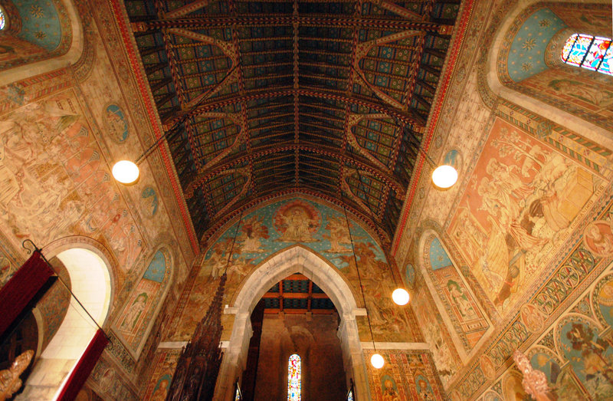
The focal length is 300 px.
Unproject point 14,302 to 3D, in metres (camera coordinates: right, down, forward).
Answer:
(-4.83, 1.68, 5.00)

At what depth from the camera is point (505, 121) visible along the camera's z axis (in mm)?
6406

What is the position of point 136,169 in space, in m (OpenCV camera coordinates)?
(-3.09, -0.57, 5.51)

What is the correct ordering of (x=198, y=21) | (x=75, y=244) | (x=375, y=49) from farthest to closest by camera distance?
1. (x=375, y=49)
2. (x=198, y=21)
3. (x=75, y=244)

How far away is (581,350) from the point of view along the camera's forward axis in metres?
4.71

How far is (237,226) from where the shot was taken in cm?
1407

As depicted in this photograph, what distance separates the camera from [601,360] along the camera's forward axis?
4363mm

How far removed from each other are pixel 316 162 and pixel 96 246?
32.1 ft

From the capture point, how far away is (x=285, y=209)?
15023 millimetres

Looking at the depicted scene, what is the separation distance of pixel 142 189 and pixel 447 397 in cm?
1046

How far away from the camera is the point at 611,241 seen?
14.2 ft

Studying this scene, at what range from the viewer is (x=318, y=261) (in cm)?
1270

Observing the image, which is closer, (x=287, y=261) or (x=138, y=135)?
(x=138, y=135)

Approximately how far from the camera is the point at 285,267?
12766mm

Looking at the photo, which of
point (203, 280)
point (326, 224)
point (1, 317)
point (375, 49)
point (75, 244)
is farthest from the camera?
point (326, 224)

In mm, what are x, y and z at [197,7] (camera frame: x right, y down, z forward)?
(-2920, -5163, 8086)

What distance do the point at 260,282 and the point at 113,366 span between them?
5.57 meters

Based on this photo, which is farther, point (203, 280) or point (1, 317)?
point (203, 280)

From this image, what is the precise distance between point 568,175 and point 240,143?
10.3 meters

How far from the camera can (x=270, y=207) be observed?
15062mm

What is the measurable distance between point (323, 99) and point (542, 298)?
31.1 feet

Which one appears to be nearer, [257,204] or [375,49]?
[375,49]

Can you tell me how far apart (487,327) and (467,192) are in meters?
3.24
